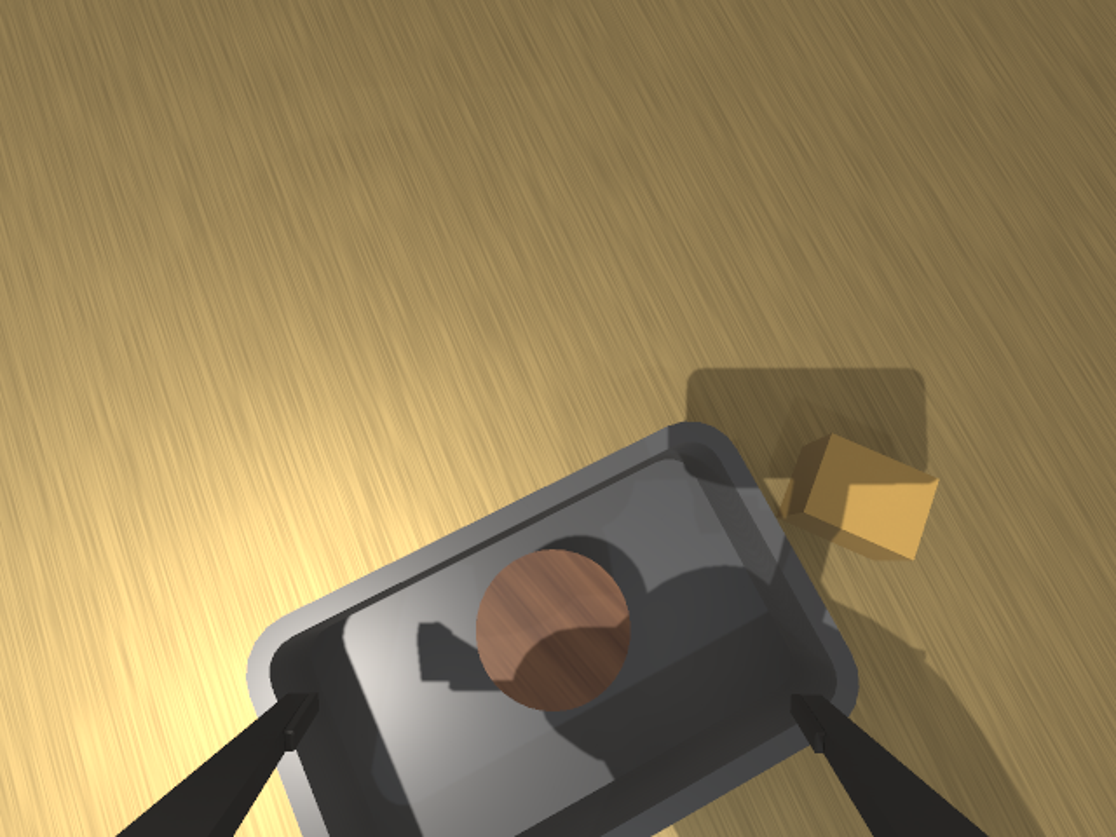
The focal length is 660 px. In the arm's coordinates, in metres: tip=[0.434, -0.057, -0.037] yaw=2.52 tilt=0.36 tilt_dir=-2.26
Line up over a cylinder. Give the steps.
Cylinder: pixel (553, 630)
Where the gripper would land: (552, 678)
Error right in the picture: about 0.000 m
Error up in the picture: about 0.014 m
Picture right, in the arm's axes = (cos(yaw), sin(yaw)) = (cos(2.52), sin(2.52)) = (-0.813, 0.582)
Picture up, in the arm's axes = (-sin(yaw), cos(yaw)) = (-0.582, -0.813)
Move = error right * picture right + error up * picture up = 0.000 * (-0.813, 0.582) + 0.014 * (-0.582, -0.813) = (-0.008, -0.011) m
New position = tip + move = (0.434, -0.057) + (-0.008, -0.011) = (0.426, -0.068) m
Distance to move = sqrt((-0.008)^2 + (-0.011)^2) = 0.014 m
Lined up to begin with (within 0.02 m)? 0.014 < 0.02, so yes
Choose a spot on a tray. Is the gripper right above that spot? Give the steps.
Tray: pixel (598, 761)
Where the gripper would land: (552, 678)
Error right in the picture: about 0.015 m
Error up in the picture: about -0.028 m
Picture right, in the arm's axes = (cos(yaw), sin(yaw)) = (cos(2.52), sin(2.52)) = (-0.813, 0.582)
Picture up, in the arm's axes = (-sin(yaw), cos(yaw)) = (-0.582, -0.813)
Move = error right * picture right + error up * picture up = 0.015 * (-0.813, 0.582) + (-0.028) * (-0.582, -0.813) = (0.004, 0.031) m
New position = tip + move = (0.434, -0.057) + (0.004, 0.031) = (0.438, -0.026) m
Distance to move = sqrt(0.004^2 + 0.031^2) = 0.031 m
Lined up (within 0.02 m)? 0.031 >= 0.02, so no
